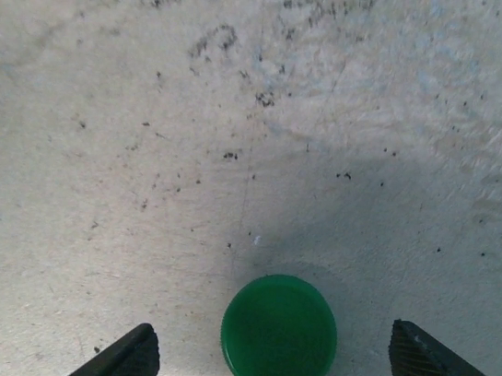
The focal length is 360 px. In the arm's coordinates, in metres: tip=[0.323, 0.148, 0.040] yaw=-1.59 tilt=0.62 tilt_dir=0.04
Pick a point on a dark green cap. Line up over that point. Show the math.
Dark green cap: at (277, 336)
Spot straight below the gripper: (278, 328)
Gap right in the picture ≈ 0.000 m
Gap up in the picture ≈ -0.003 m
Picture right, in the arm's axes = (cos(yaw), sin(yaw)) = (cos(-1.59), sin(-1.59)) = (-0.019, -1.000)
Picture up, in the arm's axes = (-sin(yaw), cos(yaw)) = (1.000, -0.019)
Move = gap right × picture right + gap up × picture up = 0.000 × (-0.019, -1.000) + (-0.003) × (1.000, -0.019) = (-0.003, 0.000) m
New position = tip + move = (0.323, 0.148) + (-0.003, 0.000) = (0.320, 0.148) m
Distance to move = √((-0.003)² + 0.000²) = 0.003 m
Lined up already (within 0.02 m)? 0.003 < 0.02, so yes
